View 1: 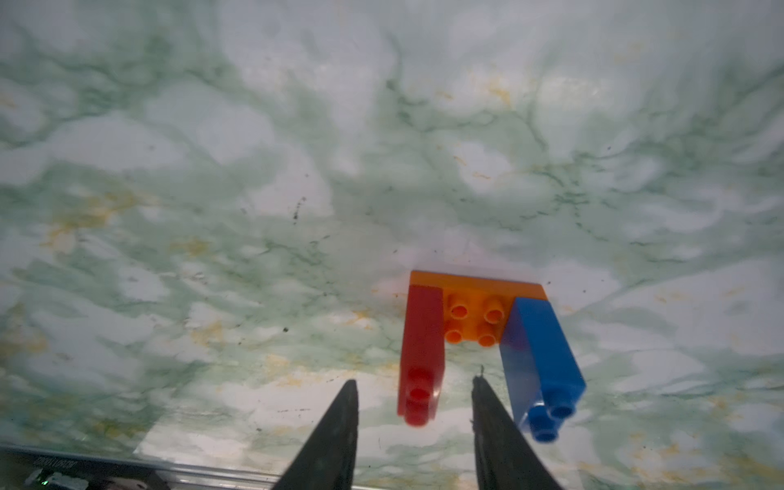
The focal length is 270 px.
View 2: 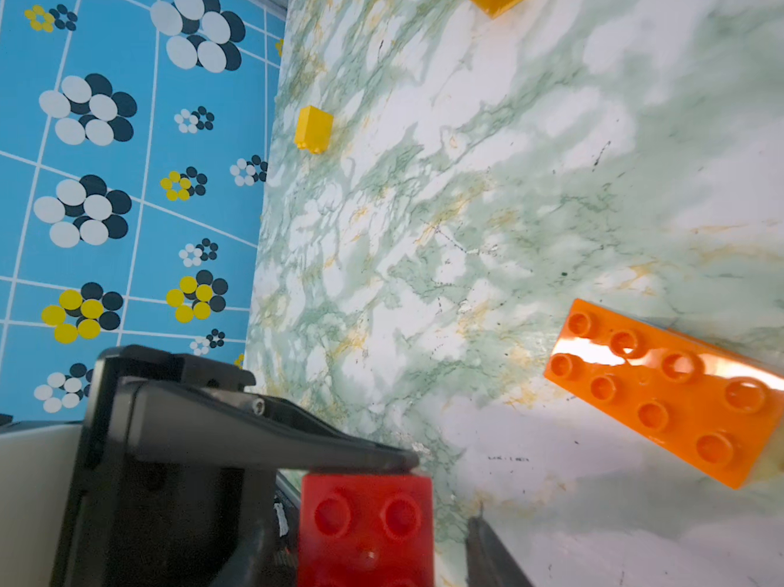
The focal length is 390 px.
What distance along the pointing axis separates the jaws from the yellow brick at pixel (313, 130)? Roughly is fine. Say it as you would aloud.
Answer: seventeen inches
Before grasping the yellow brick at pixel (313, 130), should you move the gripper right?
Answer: no
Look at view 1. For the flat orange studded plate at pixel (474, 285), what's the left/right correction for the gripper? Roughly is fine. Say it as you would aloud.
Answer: right: one inch
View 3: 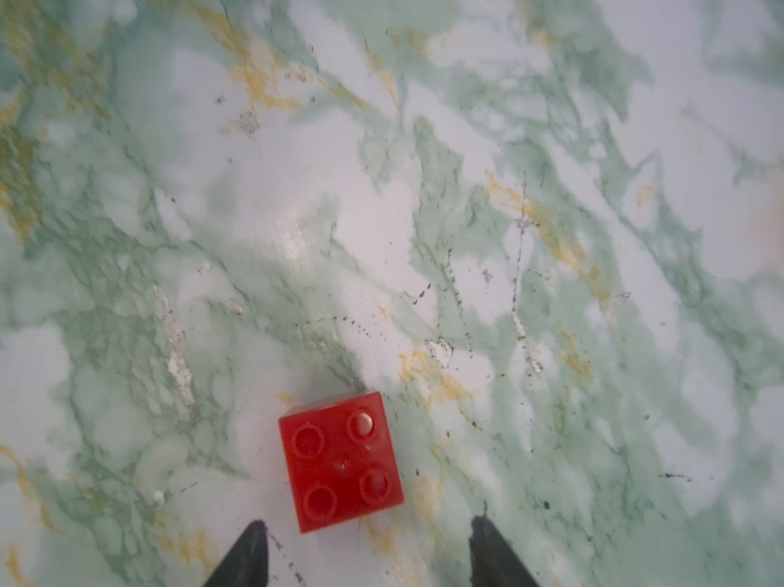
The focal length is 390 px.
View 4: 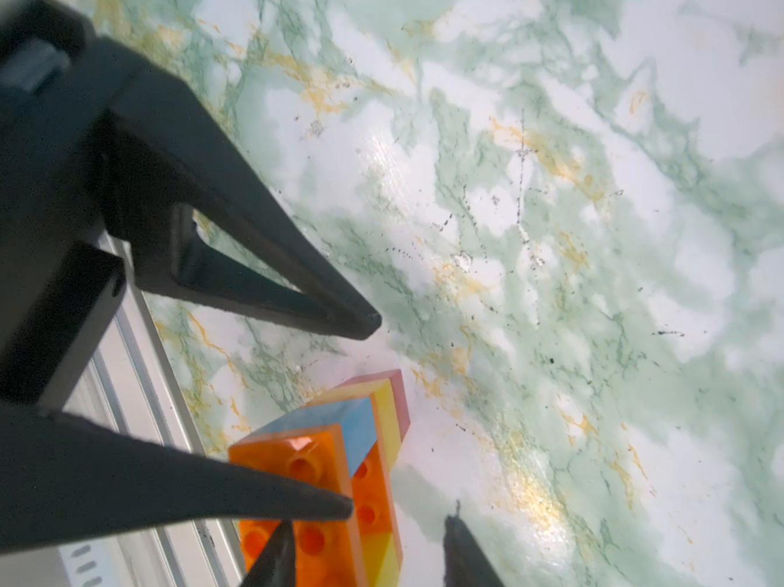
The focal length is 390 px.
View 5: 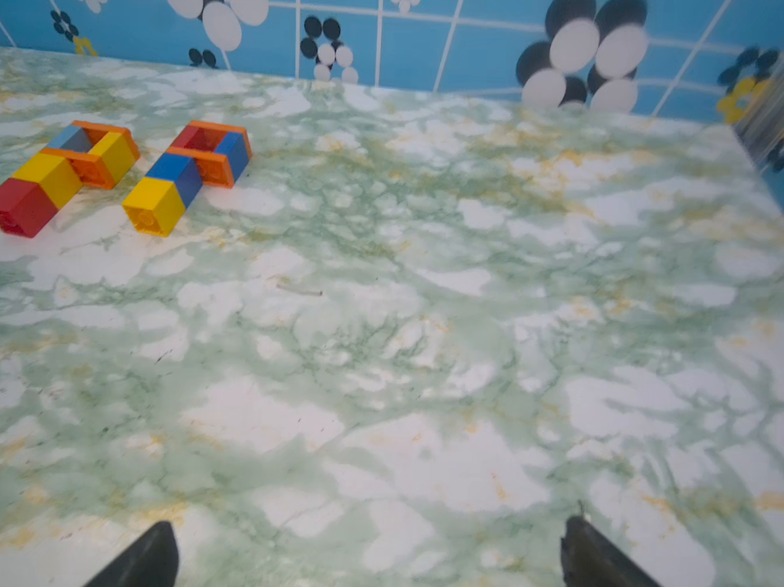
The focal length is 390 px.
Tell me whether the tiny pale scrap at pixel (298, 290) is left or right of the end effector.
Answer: left
